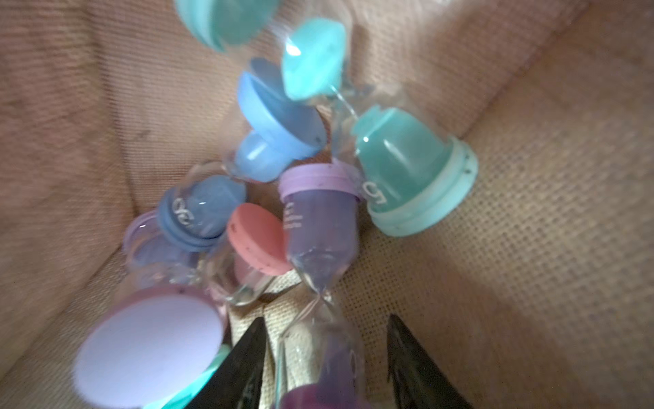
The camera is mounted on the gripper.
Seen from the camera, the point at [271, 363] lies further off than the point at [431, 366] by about 0.037 metres.
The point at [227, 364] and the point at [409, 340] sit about 0.060 metres from each other.
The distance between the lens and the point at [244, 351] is 0.075 metres.
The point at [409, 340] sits 0.079 metres from the camera.
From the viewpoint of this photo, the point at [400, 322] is 0.088 metres away.
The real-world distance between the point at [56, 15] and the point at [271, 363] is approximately 0.138 metres.
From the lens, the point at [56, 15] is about 0.067 metres away.
